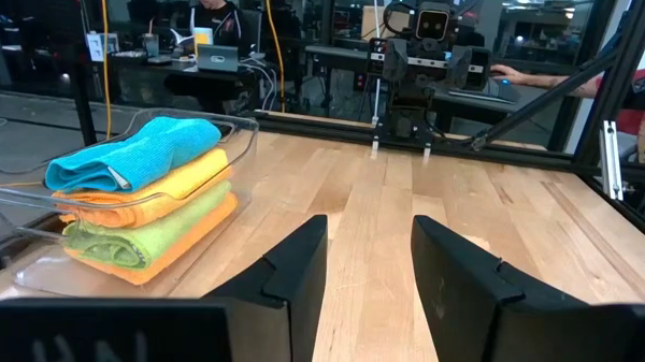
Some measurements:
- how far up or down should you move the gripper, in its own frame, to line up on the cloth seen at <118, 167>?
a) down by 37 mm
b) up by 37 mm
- a
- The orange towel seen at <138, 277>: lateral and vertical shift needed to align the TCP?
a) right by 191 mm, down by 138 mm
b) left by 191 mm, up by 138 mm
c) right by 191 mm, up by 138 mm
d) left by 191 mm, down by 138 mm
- d
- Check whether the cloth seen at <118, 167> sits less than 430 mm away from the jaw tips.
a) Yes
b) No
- a
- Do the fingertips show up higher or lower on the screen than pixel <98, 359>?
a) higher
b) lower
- a
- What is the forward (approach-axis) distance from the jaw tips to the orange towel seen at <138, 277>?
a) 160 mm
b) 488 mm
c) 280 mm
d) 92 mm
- a
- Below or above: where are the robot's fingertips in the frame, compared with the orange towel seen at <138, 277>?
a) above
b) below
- a
